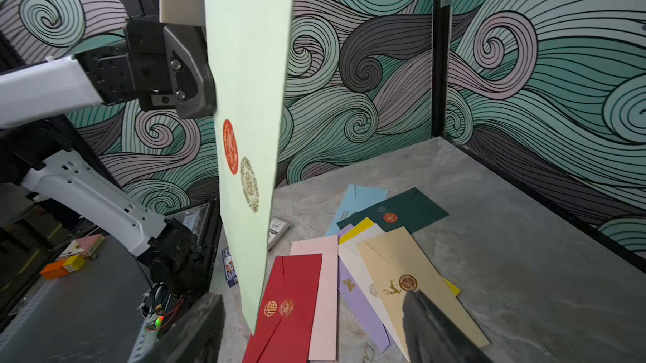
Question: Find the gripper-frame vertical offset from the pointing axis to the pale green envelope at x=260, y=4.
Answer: up 3.8 in

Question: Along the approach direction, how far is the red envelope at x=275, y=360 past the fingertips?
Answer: approximately 5.9 in

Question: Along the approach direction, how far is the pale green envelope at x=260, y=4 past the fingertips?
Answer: approximately 0.7 in

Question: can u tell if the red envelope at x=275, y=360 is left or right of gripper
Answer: left

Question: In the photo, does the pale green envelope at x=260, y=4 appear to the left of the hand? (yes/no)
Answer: yes

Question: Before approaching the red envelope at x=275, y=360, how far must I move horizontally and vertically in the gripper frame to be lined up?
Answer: left 2.2 in, down 13.2 in

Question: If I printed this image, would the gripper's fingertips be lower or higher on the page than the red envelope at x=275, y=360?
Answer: higher

